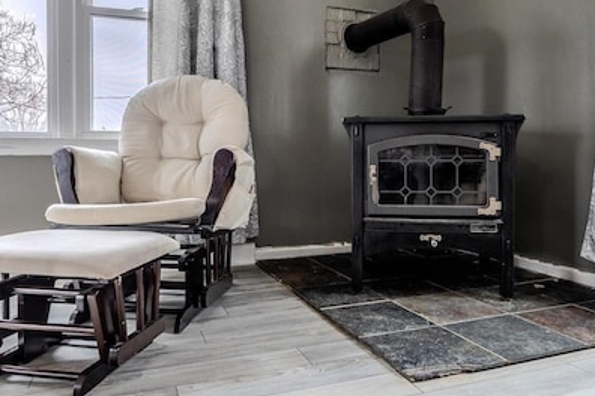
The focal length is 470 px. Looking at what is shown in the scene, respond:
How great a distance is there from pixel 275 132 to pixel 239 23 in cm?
70

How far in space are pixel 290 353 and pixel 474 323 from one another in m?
0.73

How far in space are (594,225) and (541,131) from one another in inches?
25.3

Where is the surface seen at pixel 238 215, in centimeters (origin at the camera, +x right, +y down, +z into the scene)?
(-25, 7, 200)

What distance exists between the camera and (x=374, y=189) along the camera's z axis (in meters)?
2.21

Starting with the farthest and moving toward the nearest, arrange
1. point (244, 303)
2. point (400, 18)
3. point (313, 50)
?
point (313, 50) → point (400, 18) → point (244, 303)

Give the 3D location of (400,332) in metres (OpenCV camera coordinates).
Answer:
(0.37, 0.48, 1.72)

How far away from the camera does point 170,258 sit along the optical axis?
2.09 metres

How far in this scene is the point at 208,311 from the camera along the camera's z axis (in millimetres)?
2002

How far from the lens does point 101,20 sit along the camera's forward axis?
2.64 m

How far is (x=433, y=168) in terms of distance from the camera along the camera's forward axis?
7.17 ft

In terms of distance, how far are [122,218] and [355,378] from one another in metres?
0.99

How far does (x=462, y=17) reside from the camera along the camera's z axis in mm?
3034

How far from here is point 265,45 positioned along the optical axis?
2.86 m

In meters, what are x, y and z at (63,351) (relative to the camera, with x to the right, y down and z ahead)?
(-0.77, 0.50, 1.58)

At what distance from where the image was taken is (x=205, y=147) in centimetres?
221

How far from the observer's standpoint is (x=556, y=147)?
8.03ft

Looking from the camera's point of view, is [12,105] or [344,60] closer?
[12,105]

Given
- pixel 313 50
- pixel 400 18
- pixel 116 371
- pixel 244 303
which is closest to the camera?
pixel 116 371

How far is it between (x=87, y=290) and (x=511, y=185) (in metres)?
1.73

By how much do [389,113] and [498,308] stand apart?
160cm

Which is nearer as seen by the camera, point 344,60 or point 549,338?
point 549,338

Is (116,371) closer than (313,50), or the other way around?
(116,371)
